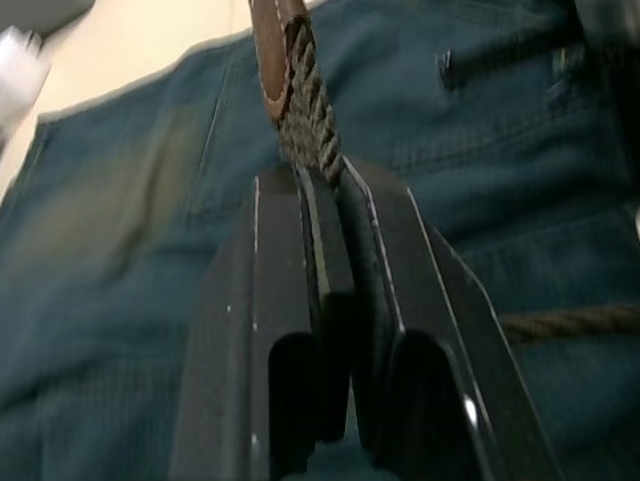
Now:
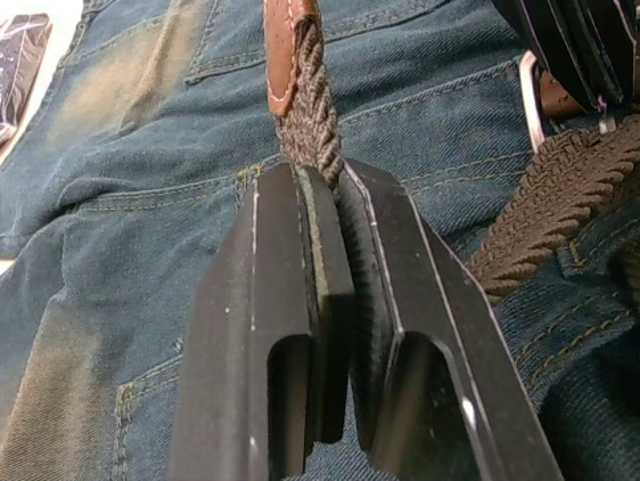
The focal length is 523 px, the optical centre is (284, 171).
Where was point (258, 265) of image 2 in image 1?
on the gripper
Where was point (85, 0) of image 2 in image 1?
[40, 116]
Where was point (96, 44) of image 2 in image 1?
[57, 166]
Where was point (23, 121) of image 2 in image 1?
out of view
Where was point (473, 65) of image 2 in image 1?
[579, 217]
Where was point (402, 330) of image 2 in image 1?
on the gripper
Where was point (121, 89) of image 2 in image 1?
[99, 222]
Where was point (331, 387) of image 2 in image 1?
on the gripper
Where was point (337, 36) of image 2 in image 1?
hidden
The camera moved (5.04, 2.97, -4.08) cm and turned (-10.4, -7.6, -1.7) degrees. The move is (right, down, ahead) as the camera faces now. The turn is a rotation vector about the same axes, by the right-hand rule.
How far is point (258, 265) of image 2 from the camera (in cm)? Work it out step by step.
In image 1: it moves with the camera, so can't triangulate
Estimated depth ≈ 6.4 cm
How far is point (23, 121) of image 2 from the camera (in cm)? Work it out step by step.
In image 1: out of view, so can't triangulate
Estimated depth ≈ 51.2 cm
